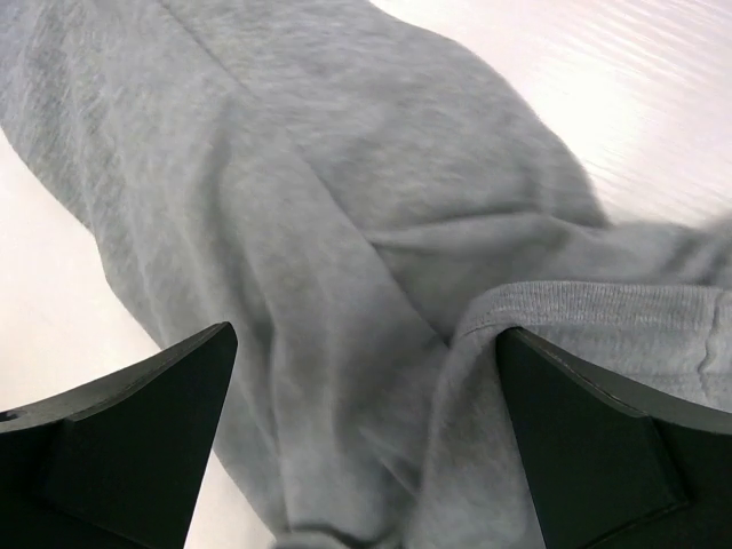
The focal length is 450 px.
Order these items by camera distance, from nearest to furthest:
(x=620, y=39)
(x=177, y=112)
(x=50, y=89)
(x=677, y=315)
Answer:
(x=677, y=315)
(x=620, y=39)
(x=177, y=112)
(x=50, y=89)

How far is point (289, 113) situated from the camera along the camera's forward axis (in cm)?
17.9

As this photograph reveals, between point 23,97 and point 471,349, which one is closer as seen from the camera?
point 471,349

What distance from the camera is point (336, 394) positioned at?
170mm

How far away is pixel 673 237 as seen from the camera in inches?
5.89

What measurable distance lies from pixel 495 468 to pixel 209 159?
0.514ft

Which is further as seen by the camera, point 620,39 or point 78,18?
point 78,18

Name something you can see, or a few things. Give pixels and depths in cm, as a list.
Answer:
- crumpled grey garment (343, 170): 17.4 cm

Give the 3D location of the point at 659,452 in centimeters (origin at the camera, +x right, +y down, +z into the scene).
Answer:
(4.4, 2.6, 6.7)

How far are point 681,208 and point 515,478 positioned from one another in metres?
0.11

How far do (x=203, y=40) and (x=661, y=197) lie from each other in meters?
0.19

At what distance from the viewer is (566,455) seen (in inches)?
3.89

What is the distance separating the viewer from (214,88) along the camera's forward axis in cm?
18.4

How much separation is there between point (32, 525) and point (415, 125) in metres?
0.16

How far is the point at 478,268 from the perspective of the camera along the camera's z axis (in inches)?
6.37

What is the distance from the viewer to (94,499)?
0.08m

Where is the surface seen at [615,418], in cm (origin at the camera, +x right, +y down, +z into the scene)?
(4.4, 2.4, 7.9)

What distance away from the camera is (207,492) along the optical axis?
0.686 feet
